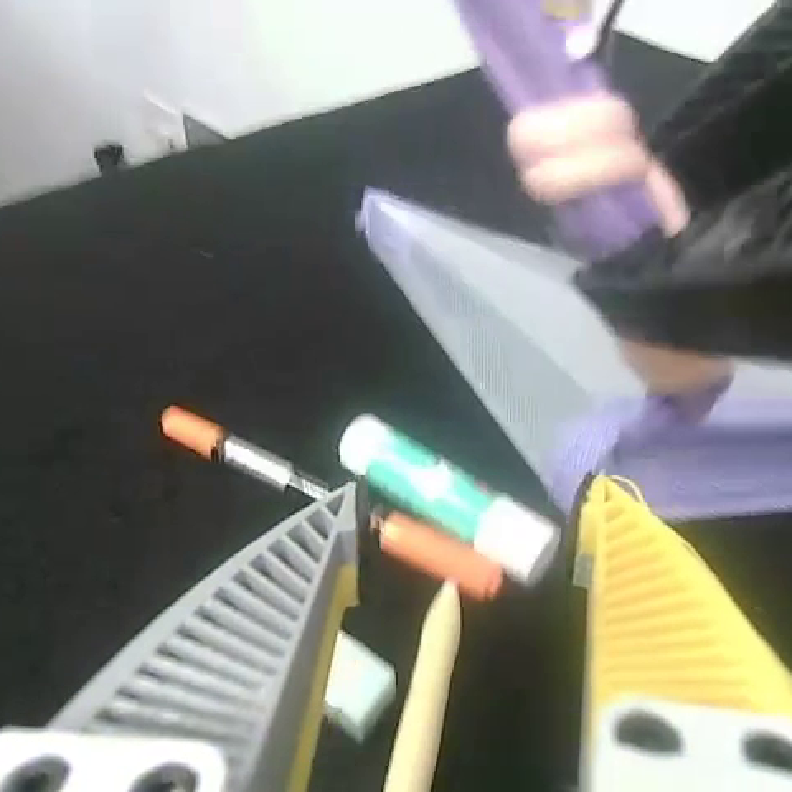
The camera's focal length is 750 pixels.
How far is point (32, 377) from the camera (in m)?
0.320
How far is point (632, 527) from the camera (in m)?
0.117
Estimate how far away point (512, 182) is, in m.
0.477
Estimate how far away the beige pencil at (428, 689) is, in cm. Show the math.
True span ≈ 1.2 cm
Edge pixels: (410, 685), (450, 694)
Apparent span = √((450 - 410)² + (694 - 685)²) = 41 px
Depth = focal length · true span / apparent span = 750 · 1.2 / 41 = 22.0 cm
